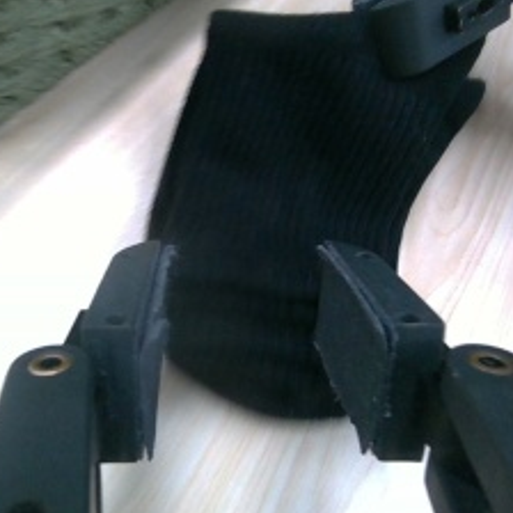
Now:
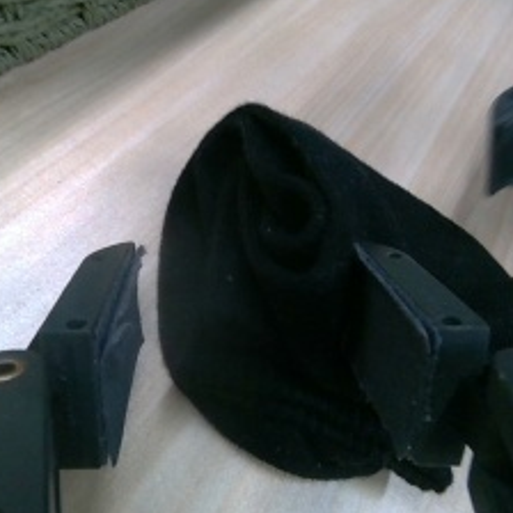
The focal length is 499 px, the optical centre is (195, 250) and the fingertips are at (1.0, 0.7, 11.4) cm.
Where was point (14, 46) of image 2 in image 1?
[16, 96]
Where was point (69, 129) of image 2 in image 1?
[69, 154]
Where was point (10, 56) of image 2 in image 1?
[13, 103]
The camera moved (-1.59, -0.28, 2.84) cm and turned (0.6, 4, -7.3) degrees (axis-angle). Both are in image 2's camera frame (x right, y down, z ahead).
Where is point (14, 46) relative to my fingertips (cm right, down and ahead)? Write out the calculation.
Match in image 1: (16, 96)
Lens distortion: small
Corrected for the turn = (16, 96) rotated by (-0.6, -4, 7.3) degrees = (-2, 73)
Parallax in y = 73 - 46 = 27 px
Pixels from centre = 73 - 250 = -177 px
Depth = (focal length * move down - pixels from centre * move ahead) / parallax = (499 * (-0.28) - (-177) * 2.84) / 27 = (-139.72 - (-502.68)) / 27 = 362.96 / 27 = 13.4 cm
Right of the camera = (x - centre x) * depth / focal length = (14 - 195) * 13.4 / 499 = -4.9 cm
Down from the camera = (y - centre y) * depth / focal length = (46 - 250) * 13.4 / 499 = -5.5 cm
Offset = (right, down, depth) - fingertips = (-4.9, -5.5, 13.4) - (1.0, 0.7, 11.4) = (-5.9, -6.2, 2.0) cm
Would the fingertips close on that exact spot? no
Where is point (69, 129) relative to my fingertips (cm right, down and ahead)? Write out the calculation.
Match in image 1: (69, 154)
Lens distortion: small
Corrected for the turn = (69, 154) rotated by (-0.6, -4, 7.3) degrees = (45, 140)
Parallax in x = 45 - 69 = -24 px
Pixels from centre = 45 - 195 = -150 px
Depth = (focal length * move right - pixels from centre * move ahead) / parallax = (499 * (-1.59) - (-150) * 2.84) / (-24) = (-793.41 - (-426)) / (-24) = -367.41 / (-24) = 15.3 cm
Right of the camera = (x - centre x) * depth / focal length = (69 - 195) * 15.3 / 499 = -3.9 cm
Down from the camera = (y - centre y) * depth / focal length = (129 - 250) * 15.3 / 499 = -3.7 cm
Offset = (right, down, depth) - fingertips = (-3.9, -3.7, 15.3) - (1.0, 0.7, 11.4) = (-4.9, -4.4, 3.9) cm
Would the fingertips close on that exact spot? no
